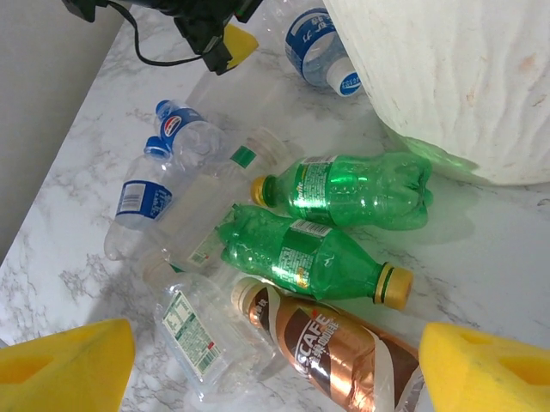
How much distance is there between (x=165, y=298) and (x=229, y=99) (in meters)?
0.26

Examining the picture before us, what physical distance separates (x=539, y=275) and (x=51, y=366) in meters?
0.29

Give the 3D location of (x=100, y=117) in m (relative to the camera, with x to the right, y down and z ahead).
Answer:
(-0.293, -0.155, 0.567)

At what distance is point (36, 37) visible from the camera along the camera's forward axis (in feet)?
1.96

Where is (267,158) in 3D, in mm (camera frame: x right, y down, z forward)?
(-7, -51, 342)

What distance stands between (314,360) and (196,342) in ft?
0.32

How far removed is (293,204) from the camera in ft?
0.94

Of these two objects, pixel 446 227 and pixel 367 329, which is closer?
pixel 367 329

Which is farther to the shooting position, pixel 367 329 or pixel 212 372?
pixel 212 372

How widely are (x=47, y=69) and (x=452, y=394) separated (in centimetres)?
77.2

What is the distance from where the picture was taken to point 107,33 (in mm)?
702

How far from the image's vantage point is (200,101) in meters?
0.46

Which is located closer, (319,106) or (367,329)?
(367,329)

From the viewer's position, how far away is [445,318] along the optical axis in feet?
0.82

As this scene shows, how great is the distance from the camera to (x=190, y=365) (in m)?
0.26

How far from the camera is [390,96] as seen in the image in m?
0.22

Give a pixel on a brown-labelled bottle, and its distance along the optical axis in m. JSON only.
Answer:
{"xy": [331, 344], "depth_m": 0.224}

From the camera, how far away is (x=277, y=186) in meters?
0.32
